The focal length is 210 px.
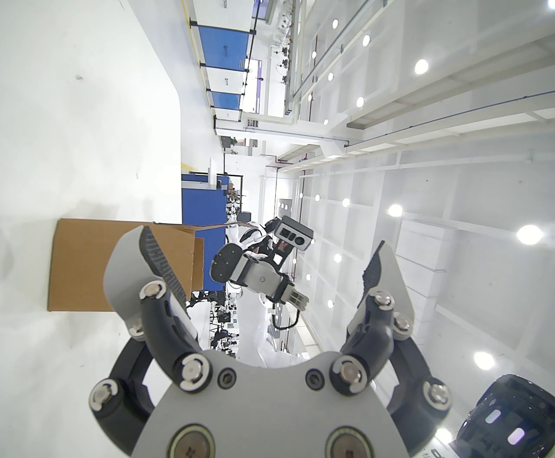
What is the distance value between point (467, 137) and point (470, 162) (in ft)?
1.697

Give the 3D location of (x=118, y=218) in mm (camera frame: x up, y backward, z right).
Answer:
(21, -276, -206)

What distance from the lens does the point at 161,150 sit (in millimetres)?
440

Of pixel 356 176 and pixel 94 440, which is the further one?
pixel 356 176

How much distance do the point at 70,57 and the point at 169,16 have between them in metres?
3.339

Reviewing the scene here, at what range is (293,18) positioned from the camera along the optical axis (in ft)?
17.124

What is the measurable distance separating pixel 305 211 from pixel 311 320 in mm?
3996

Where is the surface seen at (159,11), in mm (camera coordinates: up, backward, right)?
(2292, -1934, -1142)

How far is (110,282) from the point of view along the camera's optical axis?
77 mm

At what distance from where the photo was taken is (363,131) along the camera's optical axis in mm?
5867

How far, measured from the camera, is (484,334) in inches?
141.59

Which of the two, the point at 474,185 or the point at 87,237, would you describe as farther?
the point at 474,185

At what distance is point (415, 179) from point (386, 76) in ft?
8.060

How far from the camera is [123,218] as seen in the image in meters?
0.289

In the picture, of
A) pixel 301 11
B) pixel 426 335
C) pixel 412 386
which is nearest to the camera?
pixel 412 386

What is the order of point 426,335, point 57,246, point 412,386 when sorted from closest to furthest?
point 412,386 < point 57,246 < point 426,335

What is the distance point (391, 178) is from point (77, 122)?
21.006ft

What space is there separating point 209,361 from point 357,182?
6797 mm

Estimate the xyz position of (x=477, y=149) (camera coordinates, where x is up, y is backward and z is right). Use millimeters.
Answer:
(1731, -3931, 4223)

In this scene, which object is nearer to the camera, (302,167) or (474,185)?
(474,185)

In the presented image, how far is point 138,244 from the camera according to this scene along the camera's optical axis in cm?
8.3

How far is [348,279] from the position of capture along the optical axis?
242.91 inches

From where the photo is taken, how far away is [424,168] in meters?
4.823
